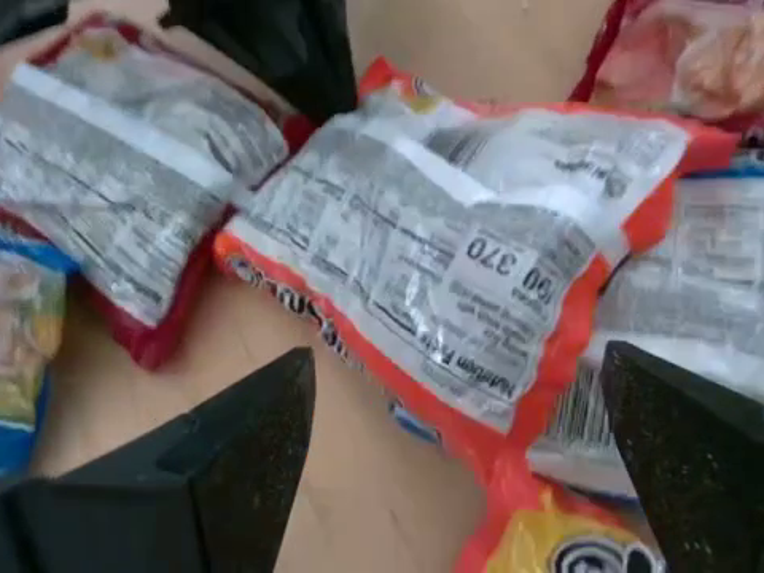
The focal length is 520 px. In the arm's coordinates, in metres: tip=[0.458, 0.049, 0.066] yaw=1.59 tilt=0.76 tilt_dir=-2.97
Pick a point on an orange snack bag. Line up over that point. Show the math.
Orange snack bag: at (451, 217)
Going straight down, the gripper lands at: (466, 398)
Error right in the picture ~ -0.002 m
Error up in the picture ~ 0.051 m
Picture right, in the arm's axes = (cos(yaw), sin(yaw)) = (cos(1.59), sin(1.59)) = (-0.019, 1.000)
Picture up, in the arm's axes = (-sin(yaw), cos(yaw)) = (-1.000, -0.019)
Move = error right * picture right + error up * picture up = -0.002 * (-0.019, 1.000) + 0.051 * (-1.000, -0.019) = (-0.051, -0.003) m
Goal = tip + move = (0.458, 0.049) + (-0.051, -0.003) = (0.407, 0.046) m
Distance to move = sqrt((-0.051)**2 + (-0.003)**2) = 0.051 m
Lined up before the move (within 0.02 m)? 0.051 >= 0.02, so no
